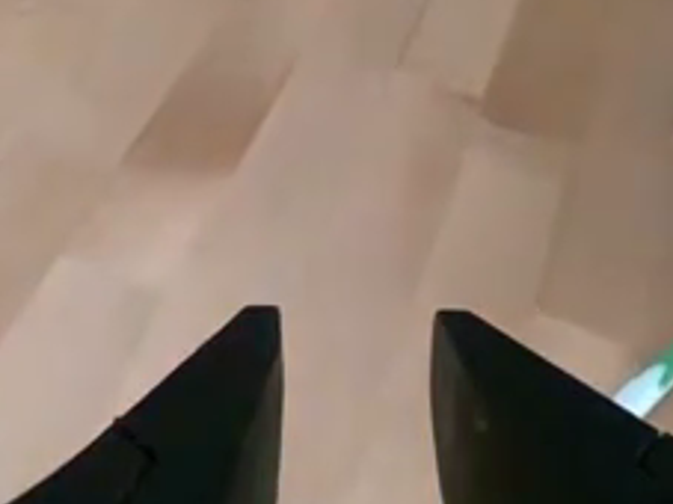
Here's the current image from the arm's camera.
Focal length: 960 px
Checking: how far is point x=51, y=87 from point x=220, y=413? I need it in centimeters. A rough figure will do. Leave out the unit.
39

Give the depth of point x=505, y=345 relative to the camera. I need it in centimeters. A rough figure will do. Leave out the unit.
10

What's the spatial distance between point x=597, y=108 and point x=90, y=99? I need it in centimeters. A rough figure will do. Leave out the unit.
25

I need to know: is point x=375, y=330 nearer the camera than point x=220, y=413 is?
no

